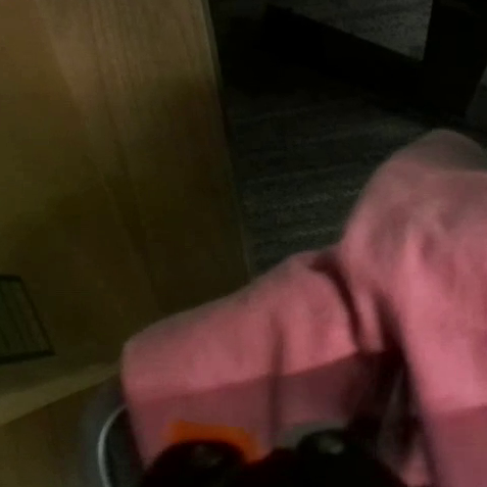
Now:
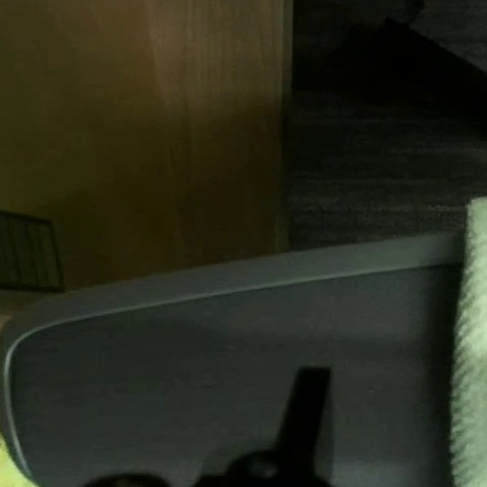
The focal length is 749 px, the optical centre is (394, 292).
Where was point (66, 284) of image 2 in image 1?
[53, 346]
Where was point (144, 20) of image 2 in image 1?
[46, 36]
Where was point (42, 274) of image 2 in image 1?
[28, 340]
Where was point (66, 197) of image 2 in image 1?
[28, 247]
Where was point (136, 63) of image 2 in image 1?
[51, 85]
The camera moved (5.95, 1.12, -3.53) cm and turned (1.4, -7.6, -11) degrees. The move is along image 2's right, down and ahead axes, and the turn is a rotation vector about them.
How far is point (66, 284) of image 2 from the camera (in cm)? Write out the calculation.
Match in image 1: (53, 346)
Lens distortion: small
Corrected for the turn = (53, 346) rotated by (-1.4, 7.6, 11) degrees = (160, 308)
Parallax in x = 160 - 66 = 94 px
Pixels from centre = 160 - 394 = -234 px
Depth = (focal length * move right - pixels from centre * move ahead) / parallax = (749 * 5.95 - (-234) * (-3.53)) / 94 = (4456.55 - 826.02) / 94 = 3630.53 / 94 = 38.6 cm
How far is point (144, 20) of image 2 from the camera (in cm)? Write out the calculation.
Match in image 1: (46, 36)
Lens distortion: small
Corrected for the turn = (46, 36) rotated by (-1.4, 7.6, 11) degrees = (212, 18)
Parallax in x = 212 - 144 = 68 px
Pixels from centre = 212 - 394 = -182 px
Depth = (focal length * move right - pixels from centre * move ahead) / parallax = (749 * 5.95 - (-182) * (-3.53)) / 68 = (4456.55 - 642.46) / 68 = 3814.09 / 68 = 56.1 cm
